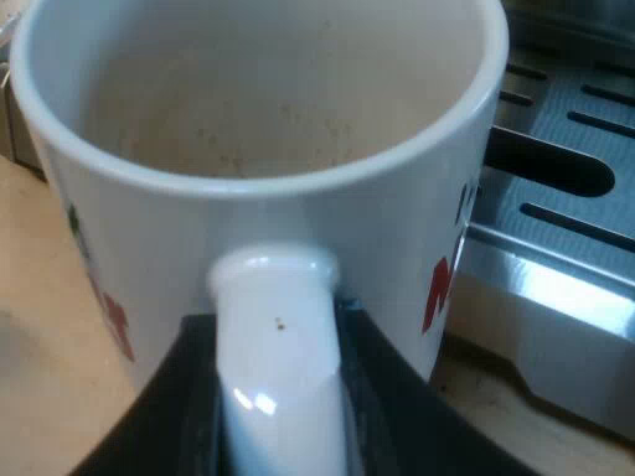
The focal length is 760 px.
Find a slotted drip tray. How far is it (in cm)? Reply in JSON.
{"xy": [553, 290], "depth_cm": 22.2}
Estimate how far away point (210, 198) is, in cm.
10.3
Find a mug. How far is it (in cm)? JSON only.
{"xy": [256, 84], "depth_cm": 17.9}
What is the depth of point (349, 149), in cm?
18.1
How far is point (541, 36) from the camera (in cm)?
29.6
